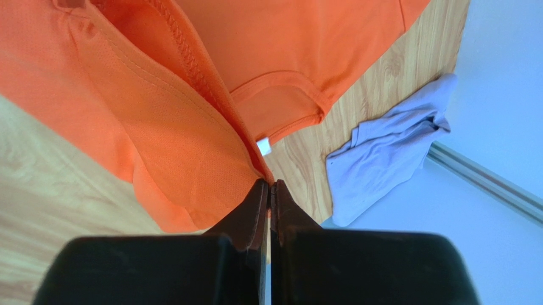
Q: the point at x=519, y=145 or the point at x=240, y=137 nearer to camera
A: point at x=240, y=137
Q: I'd like the distance from the camera to the point at x=432, y=231. Use cm. Round it.
A: 52
Q: Between the point at x=440, y=17 and the point at x=69, y=20, which is nearer the lens?
A: point at x=69, y=20
Q: At what distance from the camera does the point at x=50, y=262 appear? Use cm. Round it.
A: 26
Q: The point at x=294, y=151: less than 20cm from camera? Reply YES or NO.
A: NO.
